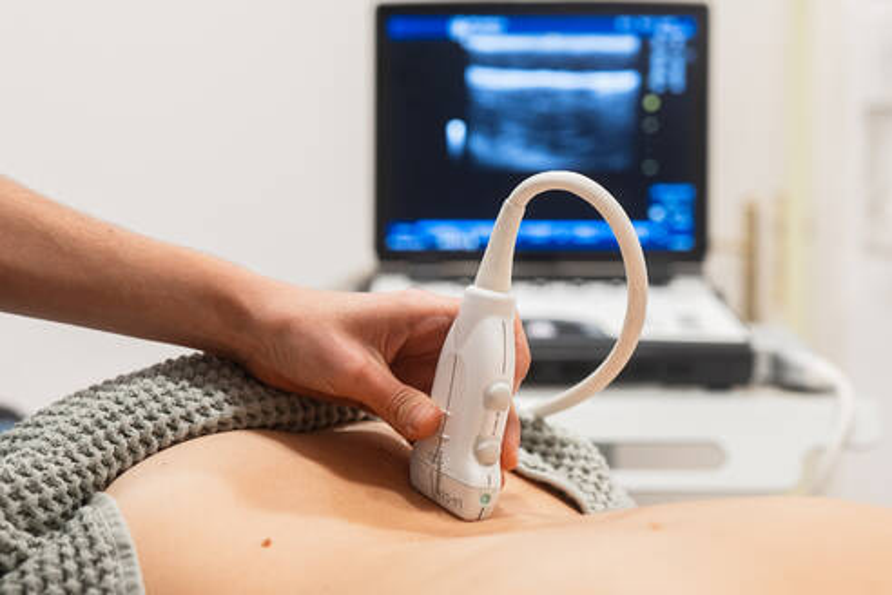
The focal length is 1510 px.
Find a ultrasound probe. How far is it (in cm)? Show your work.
Location: (494, 356)
Endpoints: (436, 501), (595, 182)
Size in the image = sqrt((595 - 436)**2 + (501 - 182)**2) = 356 px
Real size ~ 18.5 cm
Depth = focal length * real size / size in the image = 1510 * 18.5 / 356 = 78.5 cm
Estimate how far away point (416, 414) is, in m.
0.796
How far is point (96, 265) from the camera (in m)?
0.828
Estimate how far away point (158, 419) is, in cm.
76.4
